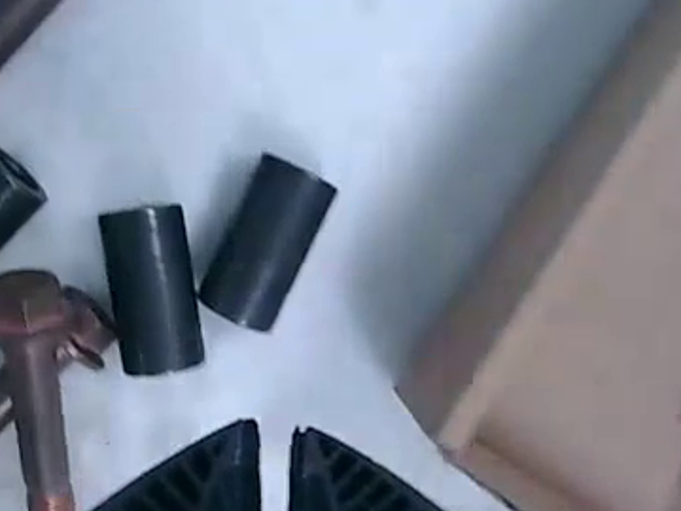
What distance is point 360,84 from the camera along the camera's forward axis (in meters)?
0.196

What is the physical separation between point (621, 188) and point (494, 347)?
0.036 meters

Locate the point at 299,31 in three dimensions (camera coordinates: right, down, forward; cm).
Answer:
(-0.9, -5.0, 19.4)

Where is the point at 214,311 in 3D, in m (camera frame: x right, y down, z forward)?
(-0.027, 0.012, 0.184)

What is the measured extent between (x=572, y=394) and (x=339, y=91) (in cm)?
8.8

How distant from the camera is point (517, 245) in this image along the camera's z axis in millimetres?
182

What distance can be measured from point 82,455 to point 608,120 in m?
0.136

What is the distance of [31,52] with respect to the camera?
18.8 cm

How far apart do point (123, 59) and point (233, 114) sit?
2.7 cm

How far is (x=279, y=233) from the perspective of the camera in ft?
0.595

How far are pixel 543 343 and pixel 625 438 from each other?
3.0 cm

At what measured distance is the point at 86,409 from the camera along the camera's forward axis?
19.3 centimetres

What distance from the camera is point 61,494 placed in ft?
0.594

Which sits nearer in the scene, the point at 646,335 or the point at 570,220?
the point at 570,220

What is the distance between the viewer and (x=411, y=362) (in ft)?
0.655

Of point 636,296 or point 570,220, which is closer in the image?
point 570,220

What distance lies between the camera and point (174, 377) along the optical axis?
19.5 centimetres

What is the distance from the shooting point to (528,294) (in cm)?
15.6

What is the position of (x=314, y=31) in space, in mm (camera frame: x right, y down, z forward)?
(-6, -50, 194)

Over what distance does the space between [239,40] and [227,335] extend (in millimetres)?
66
